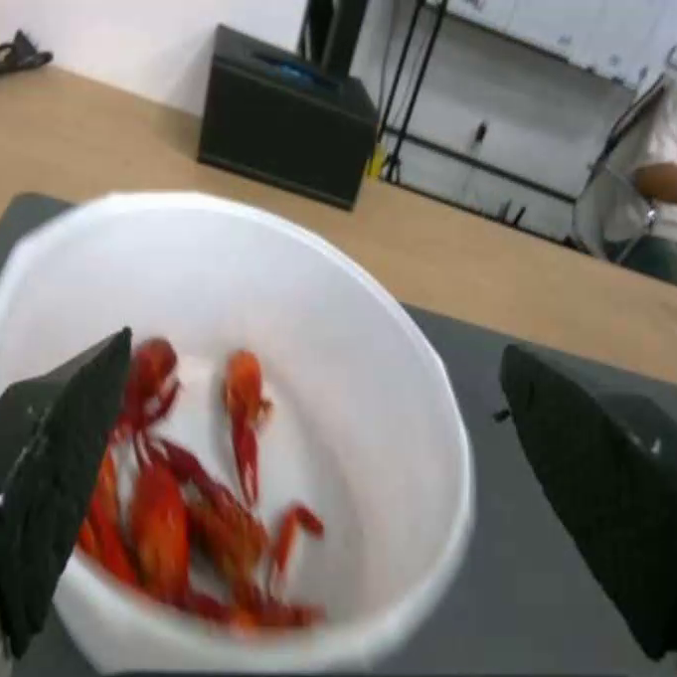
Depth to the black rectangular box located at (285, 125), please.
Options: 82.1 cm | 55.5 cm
55.5 cm

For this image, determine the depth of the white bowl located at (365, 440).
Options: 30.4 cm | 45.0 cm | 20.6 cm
30.4 cm

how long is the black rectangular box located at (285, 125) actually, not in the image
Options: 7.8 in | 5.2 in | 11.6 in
7.8 in

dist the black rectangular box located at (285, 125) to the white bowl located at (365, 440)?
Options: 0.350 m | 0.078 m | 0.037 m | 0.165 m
0.350 m

